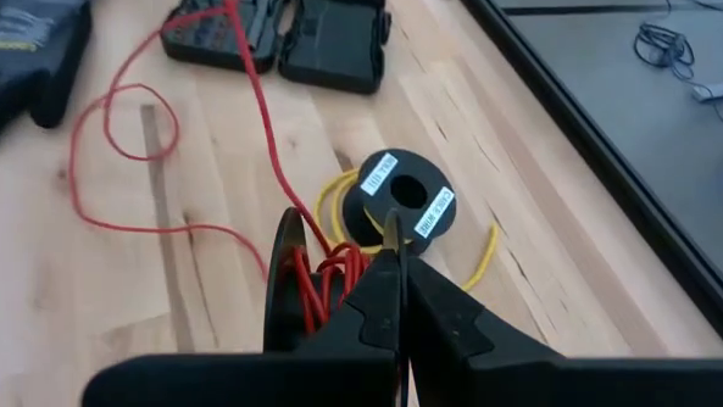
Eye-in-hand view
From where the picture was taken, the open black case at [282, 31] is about 37.0 centimeters away.
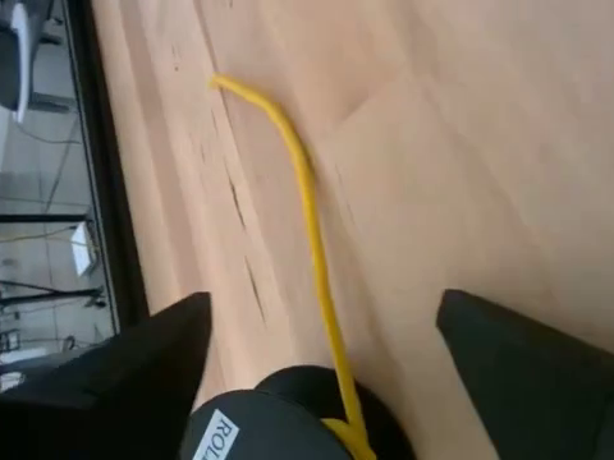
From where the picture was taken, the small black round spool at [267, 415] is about 10.6 centimeters away.
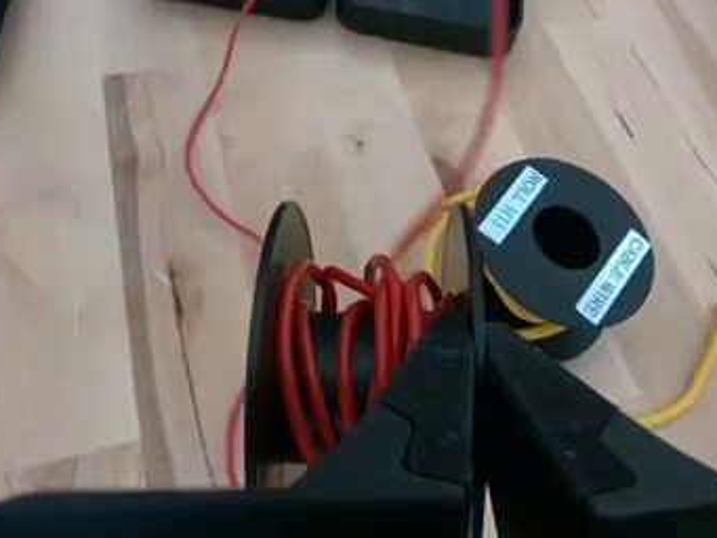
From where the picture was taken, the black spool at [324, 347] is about 12.0 centimeters away.
